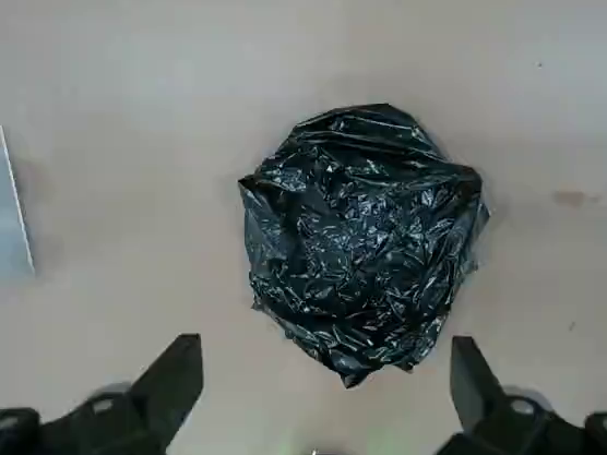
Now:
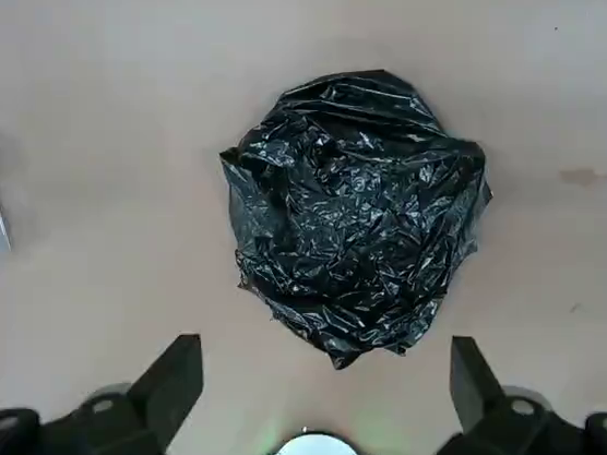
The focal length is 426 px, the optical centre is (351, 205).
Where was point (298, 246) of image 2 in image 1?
[309, 268]
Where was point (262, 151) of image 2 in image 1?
[277, 177]
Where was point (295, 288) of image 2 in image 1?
[306, 309]
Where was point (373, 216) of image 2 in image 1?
[380, 238]
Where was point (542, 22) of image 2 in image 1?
[528, 60]
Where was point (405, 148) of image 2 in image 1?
[408, 174]
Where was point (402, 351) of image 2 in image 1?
[409, 368]
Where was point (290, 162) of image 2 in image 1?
[303, 187]
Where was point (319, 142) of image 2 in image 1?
[329, 169]
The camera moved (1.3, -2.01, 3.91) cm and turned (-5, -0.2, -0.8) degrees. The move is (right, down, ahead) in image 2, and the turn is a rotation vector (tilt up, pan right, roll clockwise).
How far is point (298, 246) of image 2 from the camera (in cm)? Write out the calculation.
Match in image 1: (309, 268)
Lens distortion: small
Without the rotation = (309, 268) rotated by (5, 0.2, 0.8) degrees = (310, 230)
Disparity in y = 230 − 246 = -16 px
Pixels from centre = 230 − 205 = 25 px
Depth = (focal length × move down − pixels from centre × move ahead) / disparity = (426 × (-2.01) − 25 × 3.91) / (-16) = (-856.26 − 97.75) / (-16) = -954.01 / (-16) = 59.6 cm
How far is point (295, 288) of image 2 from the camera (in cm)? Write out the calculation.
Match in image 1: (306, 309)
Lens distortion: small
Without the rotation = (306, 309) rotated by (5, 0.2, 0.8) degrees = (307, 270)
Disparity in y = 270 − 288 = -18 px
Pixels from centre = 270 − 205 = 65 px
Depth = (focal length × move down − pixels from centre × move ahead) / disparity = (426 × (-2.01) − 65 × 3.91) / (-18) = (-856.26 − 254.15) / (-18) = -1110.41 / (-18) = 61.7 cm
